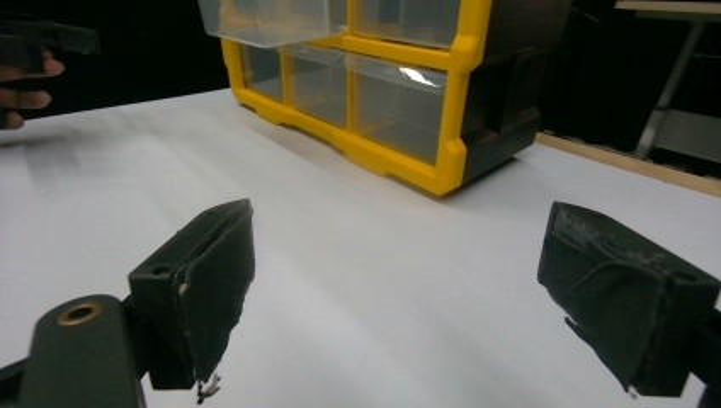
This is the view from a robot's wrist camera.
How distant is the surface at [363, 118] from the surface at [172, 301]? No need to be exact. 33 centimeters
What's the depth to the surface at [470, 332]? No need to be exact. Roughly 20 centimeters.
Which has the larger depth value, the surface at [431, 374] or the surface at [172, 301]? The surface at [431, 374] is deeper.
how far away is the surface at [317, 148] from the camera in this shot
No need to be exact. That's 42 centimeters.
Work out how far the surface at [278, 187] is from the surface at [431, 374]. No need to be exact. Roughly 22 centimeters in a straight line.
